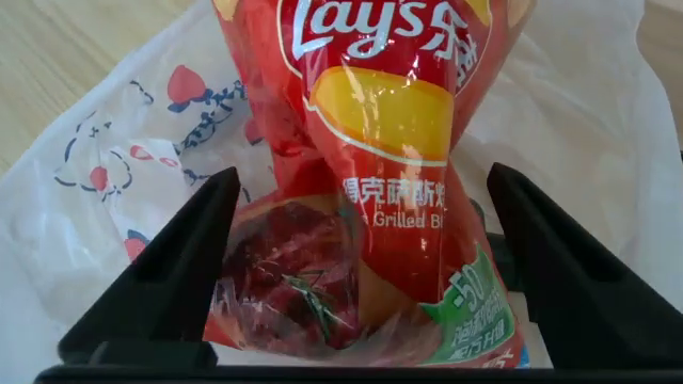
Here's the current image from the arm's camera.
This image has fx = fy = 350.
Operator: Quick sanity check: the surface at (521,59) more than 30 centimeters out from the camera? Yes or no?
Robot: No
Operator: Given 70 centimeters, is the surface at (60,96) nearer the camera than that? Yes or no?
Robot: Yes
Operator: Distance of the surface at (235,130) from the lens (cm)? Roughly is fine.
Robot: 26
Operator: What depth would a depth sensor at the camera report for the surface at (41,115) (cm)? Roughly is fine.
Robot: 30
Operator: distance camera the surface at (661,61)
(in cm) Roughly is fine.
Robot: 34
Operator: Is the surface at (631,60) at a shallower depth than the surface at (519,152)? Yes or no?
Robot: No
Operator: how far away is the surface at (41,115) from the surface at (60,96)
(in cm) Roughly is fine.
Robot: 2
